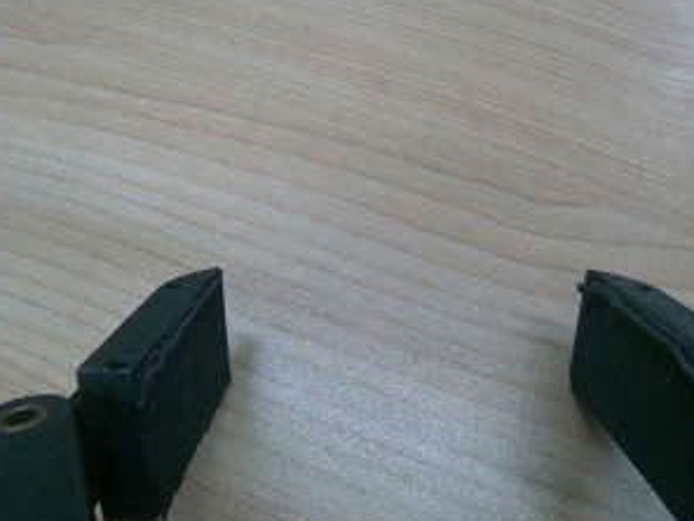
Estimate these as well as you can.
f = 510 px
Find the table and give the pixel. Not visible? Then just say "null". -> 388,130
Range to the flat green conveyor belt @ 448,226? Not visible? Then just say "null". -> null
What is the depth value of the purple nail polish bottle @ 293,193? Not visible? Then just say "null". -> null
